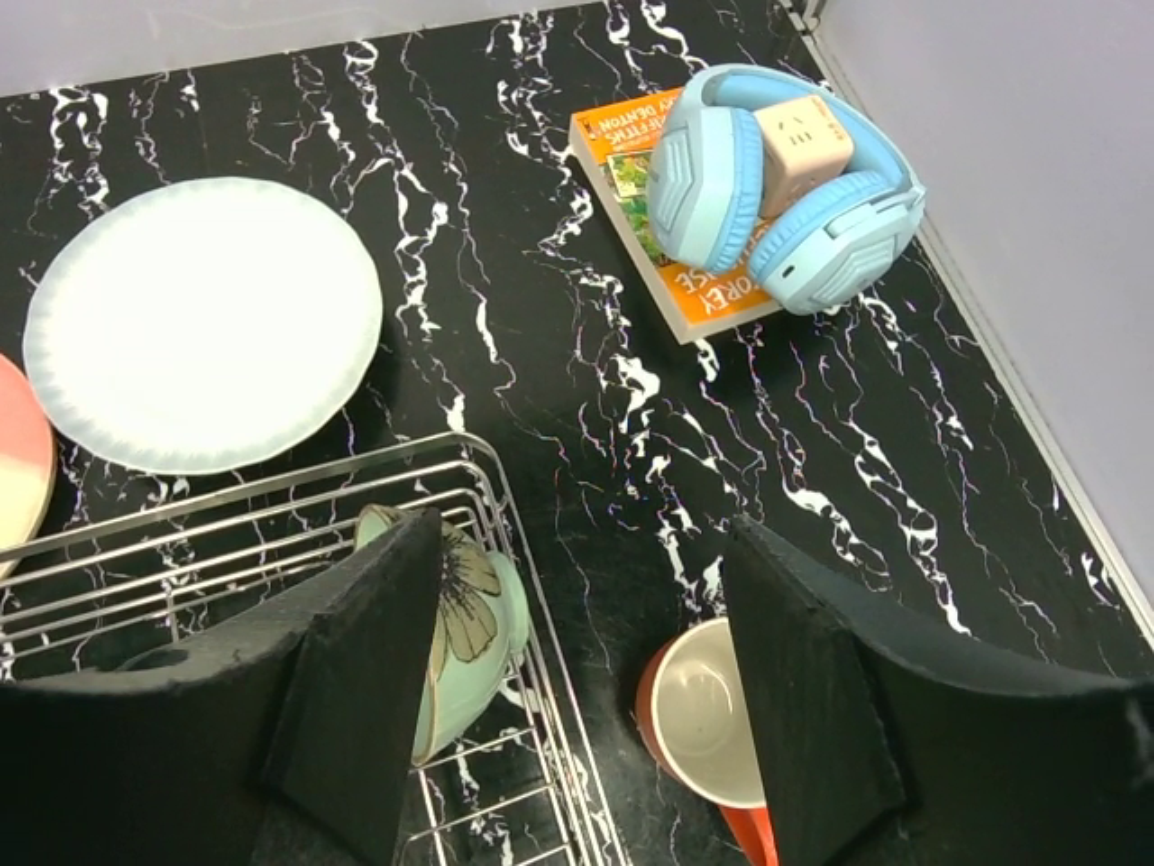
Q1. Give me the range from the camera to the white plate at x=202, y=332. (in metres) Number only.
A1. 0.457

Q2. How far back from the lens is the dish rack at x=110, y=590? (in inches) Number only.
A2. 16.1

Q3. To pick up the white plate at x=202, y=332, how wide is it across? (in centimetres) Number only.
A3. 20.7

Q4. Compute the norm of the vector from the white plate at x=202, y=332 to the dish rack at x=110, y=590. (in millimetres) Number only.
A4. 168

